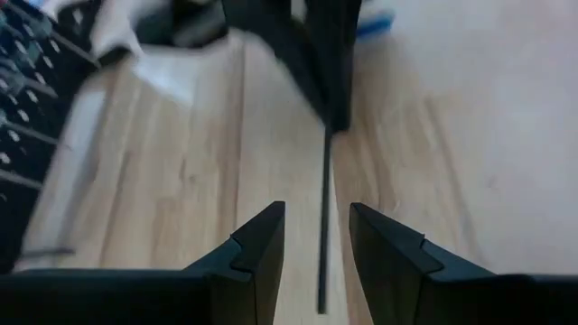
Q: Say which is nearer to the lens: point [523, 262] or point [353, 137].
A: point [523, 262]
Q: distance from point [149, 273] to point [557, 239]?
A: 142 mm
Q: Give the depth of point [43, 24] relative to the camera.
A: 328 mm
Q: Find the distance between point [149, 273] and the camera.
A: 38 mm
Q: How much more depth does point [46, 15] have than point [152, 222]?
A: 100 mm
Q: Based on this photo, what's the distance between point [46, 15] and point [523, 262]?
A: 484 mm
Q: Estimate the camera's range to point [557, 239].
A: 111 mm
